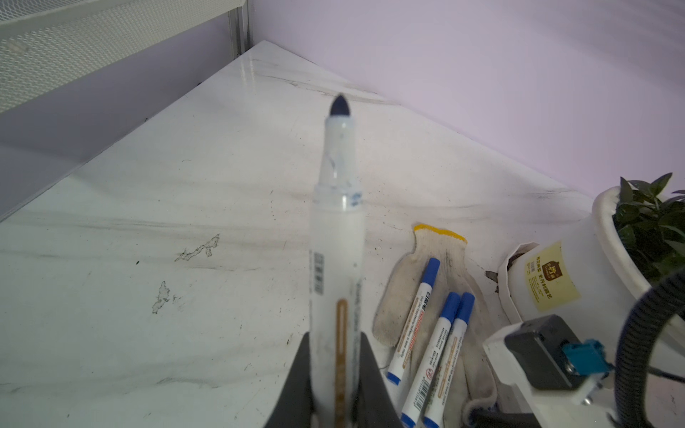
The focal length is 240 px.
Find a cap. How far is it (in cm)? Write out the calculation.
Location: (434, 263)
Edge pixels: (427, 283), (435, 258)
Span in pixels = √((435 − 427)² + (283 − 258)²) = 26 px
True span ≈ 3.2 cm
Depth = focal length × true span / span in pixels = 240 × 3.2 / 26 = 29.5 cm
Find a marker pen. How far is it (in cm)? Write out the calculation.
Location: (403, 351)
Edge pixels: (391, 382), (437, 259)
Span in pixels = √((437 − 391)² + (382 − 259)²) = 131 px
True span ≈ 13.8 cm
Depth = focal length × true span / span in pixels = 240 × 13.8 / 131 = 25.3 cm
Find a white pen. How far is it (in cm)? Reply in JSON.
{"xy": [326, 363], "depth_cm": 5.7}
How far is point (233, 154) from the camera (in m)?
0.338
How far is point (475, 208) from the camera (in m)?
0.384
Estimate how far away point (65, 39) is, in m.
0.147
